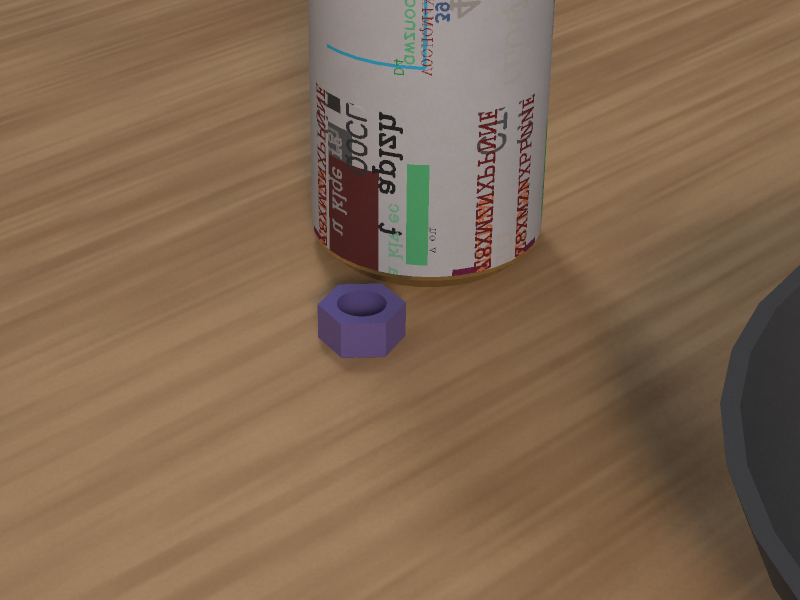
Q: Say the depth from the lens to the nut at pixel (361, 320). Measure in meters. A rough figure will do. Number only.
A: 0.35
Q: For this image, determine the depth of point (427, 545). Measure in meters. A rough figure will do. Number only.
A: 0.30
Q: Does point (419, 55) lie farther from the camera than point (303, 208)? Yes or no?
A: No.
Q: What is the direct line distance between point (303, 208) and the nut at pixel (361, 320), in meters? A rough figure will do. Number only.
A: 0.07
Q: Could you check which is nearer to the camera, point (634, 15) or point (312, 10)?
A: point (312, 10)
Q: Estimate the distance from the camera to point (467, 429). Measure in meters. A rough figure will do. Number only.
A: 0.33
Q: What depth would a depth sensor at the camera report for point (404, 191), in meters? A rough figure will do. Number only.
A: 0.36
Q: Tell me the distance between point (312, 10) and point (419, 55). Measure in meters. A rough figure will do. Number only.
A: 0.03
